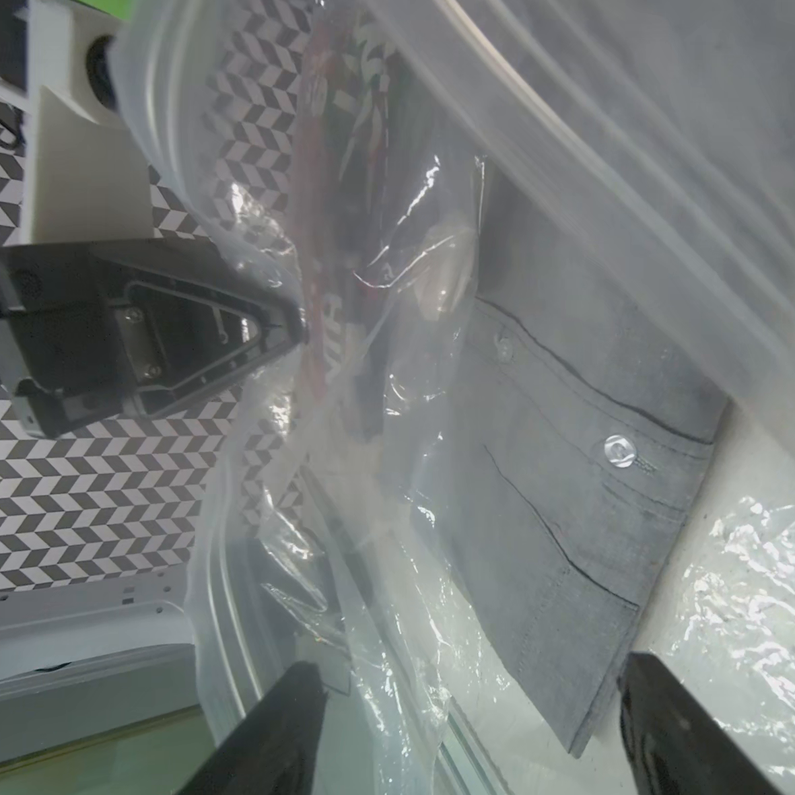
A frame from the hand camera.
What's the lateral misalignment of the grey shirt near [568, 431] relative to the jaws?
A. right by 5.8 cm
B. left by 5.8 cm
A
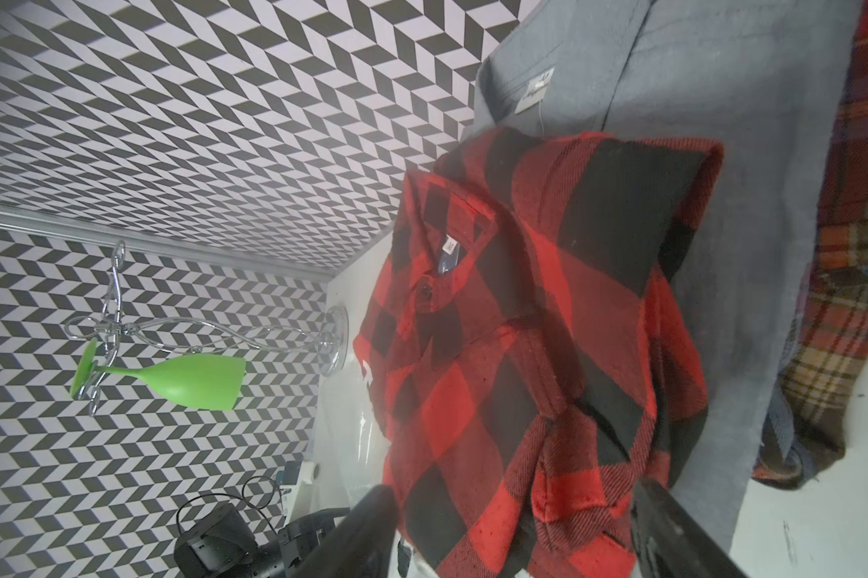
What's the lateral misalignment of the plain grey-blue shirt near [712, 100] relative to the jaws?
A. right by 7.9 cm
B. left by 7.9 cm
A
